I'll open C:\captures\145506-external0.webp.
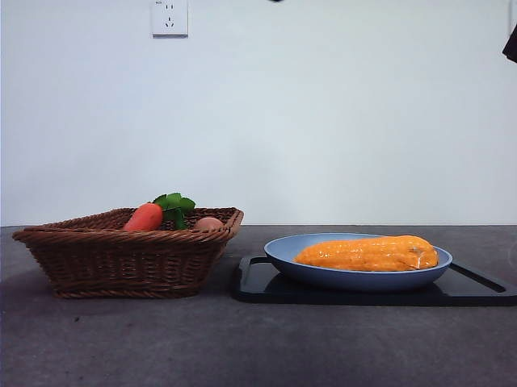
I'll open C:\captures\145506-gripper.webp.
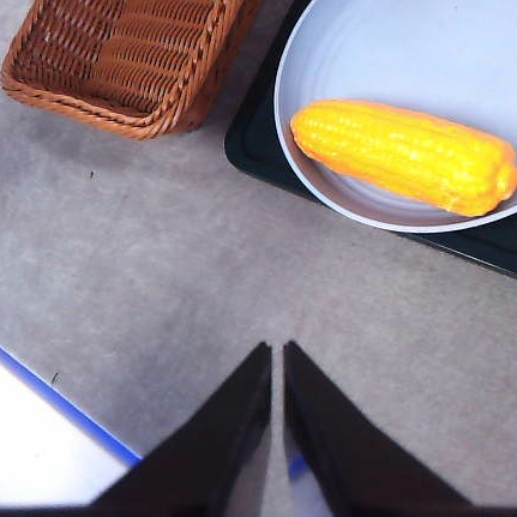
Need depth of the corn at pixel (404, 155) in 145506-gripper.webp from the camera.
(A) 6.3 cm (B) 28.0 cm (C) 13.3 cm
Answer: B
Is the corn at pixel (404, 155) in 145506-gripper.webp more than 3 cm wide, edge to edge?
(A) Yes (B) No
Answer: A
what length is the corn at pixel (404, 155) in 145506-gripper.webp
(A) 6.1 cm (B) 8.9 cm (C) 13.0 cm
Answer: C
